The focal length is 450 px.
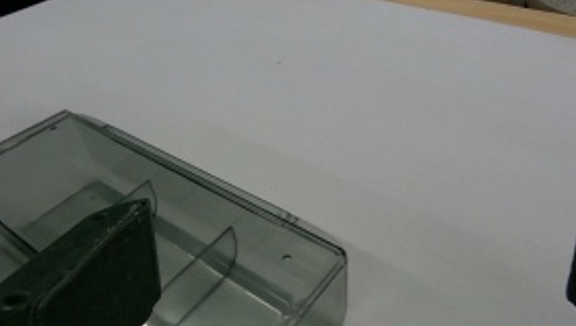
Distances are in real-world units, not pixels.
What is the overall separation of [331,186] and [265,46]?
0.629ft

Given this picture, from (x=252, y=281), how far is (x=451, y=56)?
24.6cm

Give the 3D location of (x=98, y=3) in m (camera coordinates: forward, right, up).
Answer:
(0.532, -0.213, 0.180)

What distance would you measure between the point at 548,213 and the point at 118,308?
213 mm

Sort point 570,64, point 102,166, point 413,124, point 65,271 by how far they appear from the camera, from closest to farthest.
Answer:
point 65,271 → point 102,166 → point 413,124 → point 570,64

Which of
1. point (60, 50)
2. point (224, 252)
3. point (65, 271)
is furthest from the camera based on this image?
point (60, 50)

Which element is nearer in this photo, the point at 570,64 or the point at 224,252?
the point at 224,252

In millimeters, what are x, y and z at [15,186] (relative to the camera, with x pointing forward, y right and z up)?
(243, -141, -13)

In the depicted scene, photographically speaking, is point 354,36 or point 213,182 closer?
point 213,182

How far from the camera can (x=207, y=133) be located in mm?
307

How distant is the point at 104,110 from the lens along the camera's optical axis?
0.344 metres

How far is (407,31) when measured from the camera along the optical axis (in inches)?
15.38

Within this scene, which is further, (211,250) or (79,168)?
(79,168)

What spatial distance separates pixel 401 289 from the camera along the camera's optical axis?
0.638ft

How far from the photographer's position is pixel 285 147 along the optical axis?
28.4cm

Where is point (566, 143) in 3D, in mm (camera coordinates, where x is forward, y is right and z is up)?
(255, 166, 12)

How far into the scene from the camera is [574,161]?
0.795ft

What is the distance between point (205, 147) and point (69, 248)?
22.5 centimetres

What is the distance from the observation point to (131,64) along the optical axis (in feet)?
1.307

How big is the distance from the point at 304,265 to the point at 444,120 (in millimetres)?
160

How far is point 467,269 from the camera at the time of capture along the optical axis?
19.8 centimetres

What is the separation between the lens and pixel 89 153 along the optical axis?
0.265 metres

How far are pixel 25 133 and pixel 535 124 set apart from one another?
0.291 meters
